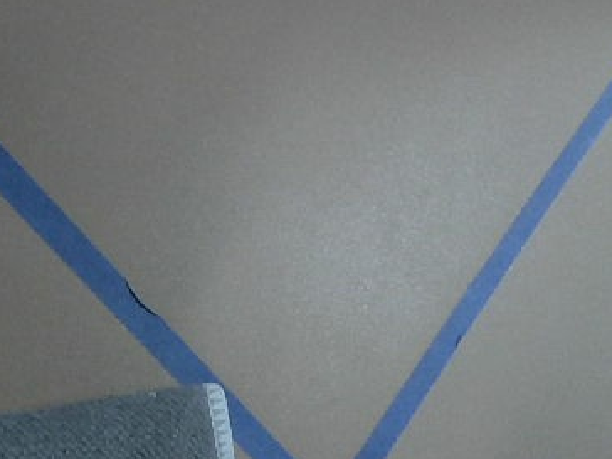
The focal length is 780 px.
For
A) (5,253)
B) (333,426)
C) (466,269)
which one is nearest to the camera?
(5,253)

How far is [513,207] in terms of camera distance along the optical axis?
322 mm

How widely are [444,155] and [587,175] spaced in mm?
80

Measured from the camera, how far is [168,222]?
0.244 meters

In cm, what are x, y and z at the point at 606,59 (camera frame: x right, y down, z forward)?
(13.6, -7.7, 36.7)

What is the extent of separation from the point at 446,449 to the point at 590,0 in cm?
21.7

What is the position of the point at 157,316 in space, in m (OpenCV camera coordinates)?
(-0.046, 0.027, 0.237)

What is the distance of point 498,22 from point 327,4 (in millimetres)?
85

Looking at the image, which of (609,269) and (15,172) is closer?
(15,172)

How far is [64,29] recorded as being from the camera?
236 mm

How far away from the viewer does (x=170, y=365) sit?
0.236m

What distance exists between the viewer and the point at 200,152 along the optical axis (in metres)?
0.254

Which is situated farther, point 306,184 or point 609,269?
point 609,269

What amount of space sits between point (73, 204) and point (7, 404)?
6.1cm

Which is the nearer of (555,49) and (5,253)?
(5,253)

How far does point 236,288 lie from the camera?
25.2 centimetres

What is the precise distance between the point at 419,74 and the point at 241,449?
0.158 meters

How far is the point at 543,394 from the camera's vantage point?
1.033 feet

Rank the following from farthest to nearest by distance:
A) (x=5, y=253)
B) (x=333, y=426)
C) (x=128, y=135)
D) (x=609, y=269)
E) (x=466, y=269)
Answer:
1. (x=609, y=269)
2. (x=466, y=269)
3. (x=333, y=426)
4. (x=128, y=135)
5. (x=5, y=253)

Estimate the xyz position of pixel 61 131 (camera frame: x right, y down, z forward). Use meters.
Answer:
(-0.073, -0.029, 0.231)

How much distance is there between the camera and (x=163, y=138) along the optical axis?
248 millimetres

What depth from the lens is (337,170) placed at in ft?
0.920

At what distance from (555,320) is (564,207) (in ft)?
0.159
